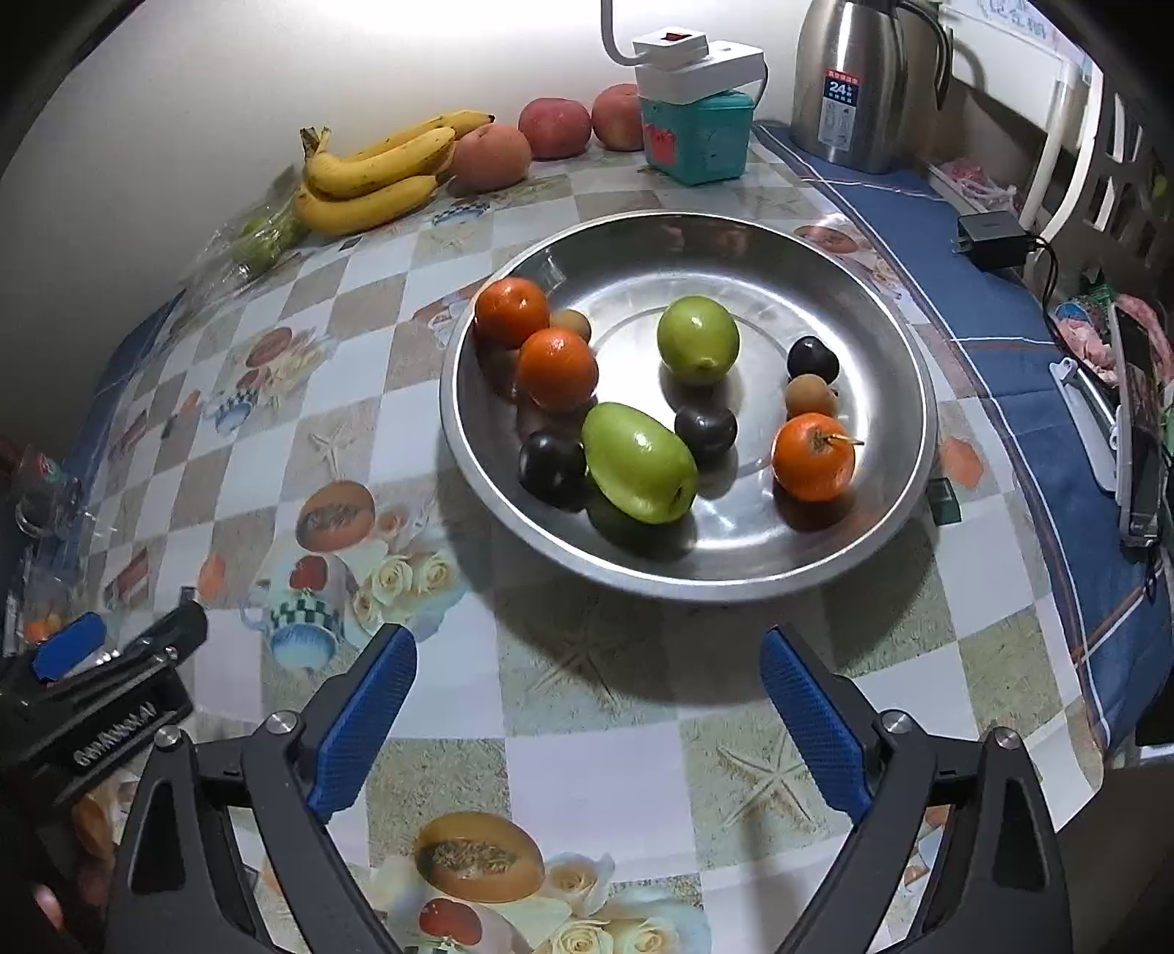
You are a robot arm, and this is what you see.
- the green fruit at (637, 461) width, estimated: 3.5 cm
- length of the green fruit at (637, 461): 5.3 cm
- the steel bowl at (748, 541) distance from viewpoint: 17.7 cm
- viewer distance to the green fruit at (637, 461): 16.4 cm
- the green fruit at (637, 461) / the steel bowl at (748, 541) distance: 5.8 cm
